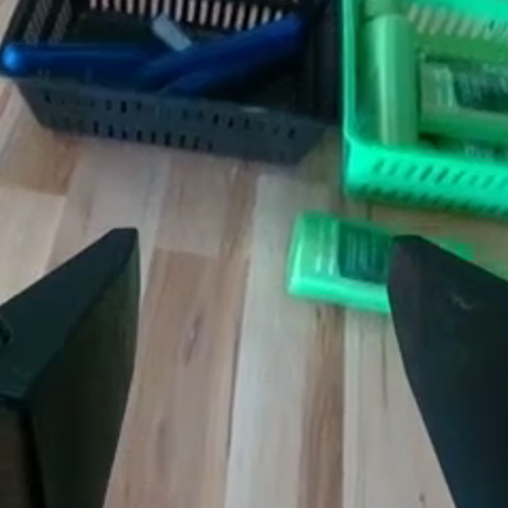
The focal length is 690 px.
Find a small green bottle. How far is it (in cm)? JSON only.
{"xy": [340, 261], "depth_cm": 29.7}
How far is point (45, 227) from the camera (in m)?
0.320
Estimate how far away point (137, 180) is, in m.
0.341
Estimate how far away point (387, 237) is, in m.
0.304
